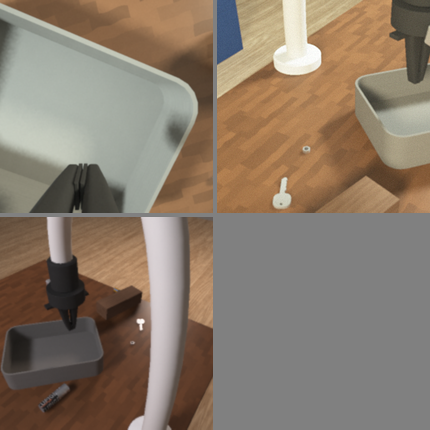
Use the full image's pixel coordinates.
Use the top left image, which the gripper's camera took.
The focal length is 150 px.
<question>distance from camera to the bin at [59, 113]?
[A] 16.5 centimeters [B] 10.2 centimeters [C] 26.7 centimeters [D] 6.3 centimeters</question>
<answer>[A]</answer>
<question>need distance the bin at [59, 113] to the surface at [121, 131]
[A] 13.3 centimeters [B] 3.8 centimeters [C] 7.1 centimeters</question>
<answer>[C]</answer>
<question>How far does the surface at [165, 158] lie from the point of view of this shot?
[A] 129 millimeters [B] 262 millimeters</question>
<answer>[A]</answer>
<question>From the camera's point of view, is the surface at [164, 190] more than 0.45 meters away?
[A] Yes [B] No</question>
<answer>[B]</answer>
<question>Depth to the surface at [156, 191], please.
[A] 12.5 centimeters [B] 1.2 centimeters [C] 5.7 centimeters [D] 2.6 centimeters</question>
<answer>[A]</answer>
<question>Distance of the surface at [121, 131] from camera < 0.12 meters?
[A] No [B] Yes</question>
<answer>[A]</answer>
